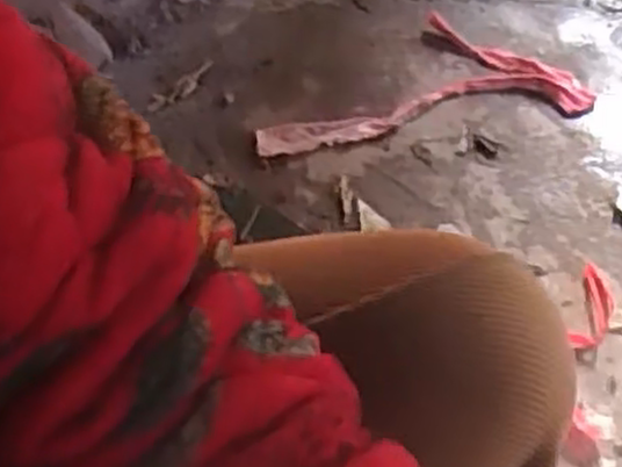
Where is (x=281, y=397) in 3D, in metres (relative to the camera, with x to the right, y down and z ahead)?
(-0.010, 0.058, 0.320)

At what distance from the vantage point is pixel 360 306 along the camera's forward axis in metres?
0.393

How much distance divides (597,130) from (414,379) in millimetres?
688

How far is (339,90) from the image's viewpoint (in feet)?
3.373

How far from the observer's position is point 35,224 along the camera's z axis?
0.257 metres

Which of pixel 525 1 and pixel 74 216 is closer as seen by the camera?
pixel 74 216

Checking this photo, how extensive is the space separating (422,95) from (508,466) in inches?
26.97

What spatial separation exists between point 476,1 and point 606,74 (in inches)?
7.62

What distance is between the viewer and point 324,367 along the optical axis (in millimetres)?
338

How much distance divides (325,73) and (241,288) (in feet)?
2.456

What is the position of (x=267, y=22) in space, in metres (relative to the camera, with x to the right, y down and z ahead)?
(-0.055, -0.267, 1.103)

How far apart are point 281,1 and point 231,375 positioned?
2.893ft

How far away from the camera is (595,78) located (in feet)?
3.412

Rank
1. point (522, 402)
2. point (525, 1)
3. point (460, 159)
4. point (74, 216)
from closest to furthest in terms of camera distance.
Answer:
point (74, 216)
point (522, 402)
point (460, 159)
point (525, 1)

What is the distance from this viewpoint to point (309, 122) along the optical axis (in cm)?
100.1

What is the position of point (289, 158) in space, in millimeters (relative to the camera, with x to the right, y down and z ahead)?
(-24, -84, 980)

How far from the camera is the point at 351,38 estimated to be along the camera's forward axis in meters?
1.070

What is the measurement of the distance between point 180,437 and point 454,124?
2.472 feet

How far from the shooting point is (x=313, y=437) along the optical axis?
1.029 feet

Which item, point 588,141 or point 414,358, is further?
point 588,141

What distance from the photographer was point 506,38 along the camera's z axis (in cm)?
108.1

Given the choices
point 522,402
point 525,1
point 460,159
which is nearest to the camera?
point 522,402

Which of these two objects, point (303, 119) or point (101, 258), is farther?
point (303, 119)
